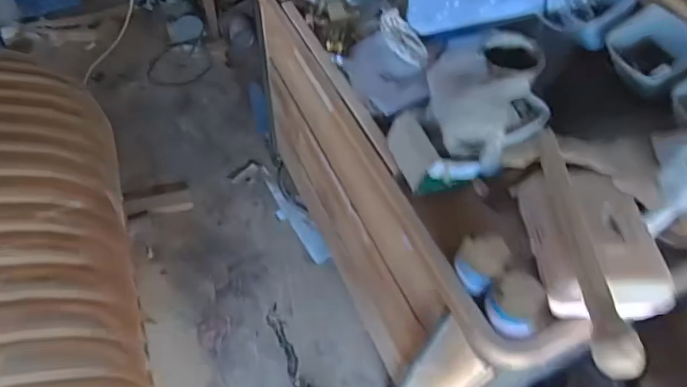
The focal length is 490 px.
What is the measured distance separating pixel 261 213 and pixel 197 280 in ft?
1.041

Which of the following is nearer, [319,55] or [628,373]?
[628,373]

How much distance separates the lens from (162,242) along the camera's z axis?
5.381 feet

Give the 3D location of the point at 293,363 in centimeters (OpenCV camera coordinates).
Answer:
(-15.1, 49.9, 146.8)

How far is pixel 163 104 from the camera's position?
6.222 feet

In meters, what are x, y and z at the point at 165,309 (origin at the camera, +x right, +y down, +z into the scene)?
(-0.560, 0.364, 1.512)

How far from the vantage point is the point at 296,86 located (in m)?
1.209

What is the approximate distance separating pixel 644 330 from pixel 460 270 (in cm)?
62.3

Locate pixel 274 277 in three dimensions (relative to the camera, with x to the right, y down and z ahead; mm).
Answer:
(-231, 273, 1602)

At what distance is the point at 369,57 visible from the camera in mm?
996

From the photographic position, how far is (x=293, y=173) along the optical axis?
1.641m

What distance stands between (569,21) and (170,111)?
1.469 m

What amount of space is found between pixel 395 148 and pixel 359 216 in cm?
28.5

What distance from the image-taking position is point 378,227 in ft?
3.291

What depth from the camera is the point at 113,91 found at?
1.915 metres

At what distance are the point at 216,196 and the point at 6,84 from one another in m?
0.782

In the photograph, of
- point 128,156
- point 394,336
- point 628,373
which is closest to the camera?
point 628,373

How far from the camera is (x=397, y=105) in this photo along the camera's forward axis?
0.957 metres

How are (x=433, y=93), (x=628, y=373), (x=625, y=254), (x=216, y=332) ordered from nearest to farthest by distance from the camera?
(x=628, y=373) → (x=625, y=254) → (x=433, y=93) → (x=216, y=332)

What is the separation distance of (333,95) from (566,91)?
457 mm

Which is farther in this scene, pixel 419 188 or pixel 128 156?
pixel 128 156

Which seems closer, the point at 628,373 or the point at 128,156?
the point at 628,373

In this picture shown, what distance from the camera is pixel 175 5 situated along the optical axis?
2.119 meters
